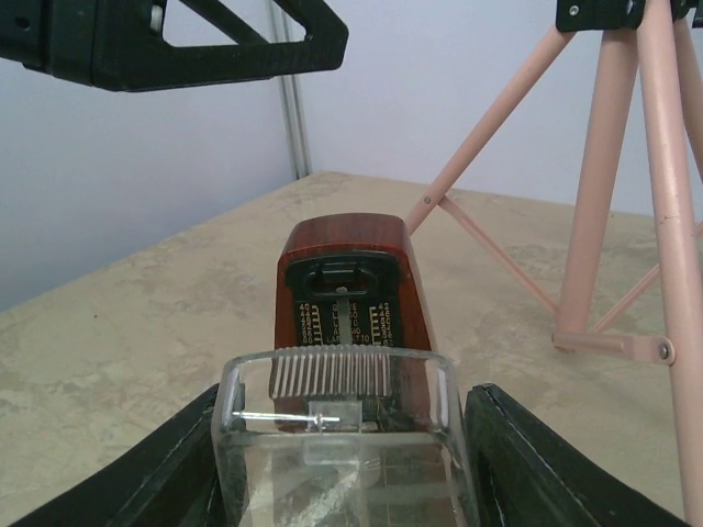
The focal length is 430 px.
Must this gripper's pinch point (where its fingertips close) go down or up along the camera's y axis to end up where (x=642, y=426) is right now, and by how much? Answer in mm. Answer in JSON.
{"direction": "down", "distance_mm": 78}

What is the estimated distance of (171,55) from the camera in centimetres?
11.9

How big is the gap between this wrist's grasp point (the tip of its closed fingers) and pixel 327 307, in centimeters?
3.6

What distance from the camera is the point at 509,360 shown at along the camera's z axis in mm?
353

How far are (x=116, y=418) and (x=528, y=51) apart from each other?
2.044ft

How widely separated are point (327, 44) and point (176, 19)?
0.621m

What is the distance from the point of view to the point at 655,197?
7.08 inches

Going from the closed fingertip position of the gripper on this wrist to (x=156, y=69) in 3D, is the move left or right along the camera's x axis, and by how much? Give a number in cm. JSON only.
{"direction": "left", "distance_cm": 5.4}

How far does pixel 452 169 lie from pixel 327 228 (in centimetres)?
20.3

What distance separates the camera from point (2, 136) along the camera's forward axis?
0.507 meters

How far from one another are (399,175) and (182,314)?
0.465 meters

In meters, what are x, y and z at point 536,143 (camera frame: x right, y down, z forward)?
(0.263, -0.168, 0.608)

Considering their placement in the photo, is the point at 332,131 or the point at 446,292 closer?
the point at 446,292

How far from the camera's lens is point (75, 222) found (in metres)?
0.588

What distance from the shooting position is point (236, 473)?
7.3cm

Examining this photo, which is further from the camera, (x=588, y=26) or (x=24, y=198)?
(x=24, y=198)

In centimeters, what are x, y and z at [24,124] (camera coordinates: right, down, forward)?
(-40.0, -16.7, 52.1)

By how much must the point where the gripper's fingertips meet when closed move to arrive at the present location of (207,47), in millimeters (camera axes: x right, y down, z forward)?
(-43, -95, 28)

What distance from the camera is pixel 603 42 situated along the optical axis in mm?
219

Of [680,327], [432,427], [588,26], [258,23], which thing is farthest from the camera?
[258,23]

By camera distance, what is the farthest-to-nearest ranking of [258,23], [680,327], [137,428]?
[258,23] > [137,428] > [680,327]

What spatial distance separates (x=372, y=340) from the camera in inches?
5.00

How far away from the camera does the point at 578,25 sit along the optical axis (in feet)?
0.721

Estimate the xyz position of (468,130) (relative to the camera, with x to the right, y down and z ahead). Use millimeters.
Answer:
(180, -202, 660)

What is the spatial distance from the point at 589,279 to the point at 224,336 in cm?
31.9

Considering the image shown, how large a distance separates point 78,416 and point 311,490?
1.169 feet

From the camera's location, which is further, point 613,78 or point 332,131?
point 332,131
